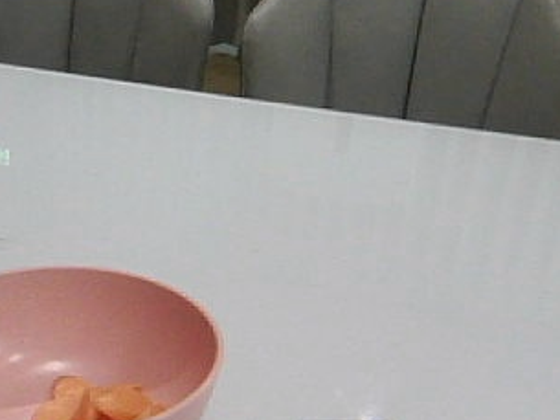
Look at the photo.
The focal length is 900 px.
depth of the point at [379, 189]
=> 73.4 cm
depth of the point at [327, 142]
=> 82.6 cm
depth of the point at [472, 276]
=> 60.4 cm
